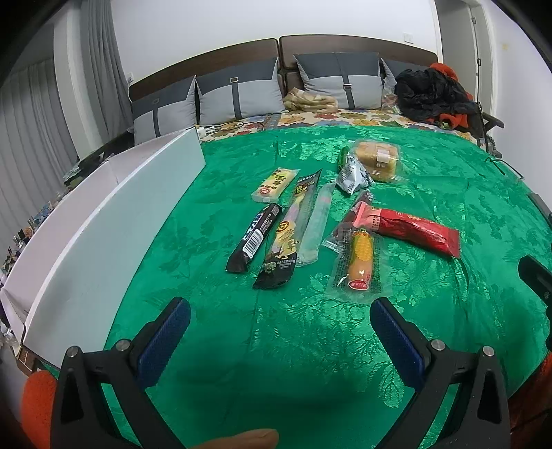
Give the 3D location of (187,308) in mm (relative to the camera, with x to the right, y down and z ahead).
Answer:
(-49, 38, 101)

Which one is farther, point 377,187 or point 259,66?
point 259,66

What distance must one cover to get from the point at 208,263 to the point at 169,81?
68.24 inches

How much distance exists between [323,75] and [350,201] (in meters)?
1.25

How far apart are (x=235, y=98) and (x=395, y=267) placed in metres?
1.34

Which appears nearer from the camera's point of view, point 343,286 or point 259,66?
point 343,286

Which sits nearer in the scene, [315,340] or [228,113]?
[315,340]

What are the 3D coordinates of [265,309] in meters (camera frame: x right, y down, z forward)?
(-0.012, 0.065, 0.186)

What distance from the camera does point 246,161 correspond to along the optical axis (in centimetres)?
44.5

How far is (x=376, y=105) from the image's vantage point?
110.1 centimetres

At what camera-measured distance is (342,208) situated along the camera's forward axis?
0.28m

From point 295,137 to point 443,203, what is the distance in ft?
1.32

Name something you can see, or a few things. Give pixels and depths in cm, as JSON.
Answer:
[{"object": "green patterned bedspread", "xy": [311, 345], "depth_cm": 15.6}]

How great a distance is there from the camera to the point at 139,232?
0.25 m

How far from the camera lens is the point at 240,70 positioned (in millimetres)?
1065

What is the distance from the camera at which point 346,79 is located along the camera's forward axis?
3.377 feet

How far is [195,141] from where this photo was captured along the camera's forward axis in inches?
16.27

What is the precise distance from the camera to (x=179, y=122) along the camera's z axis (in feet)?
3.92
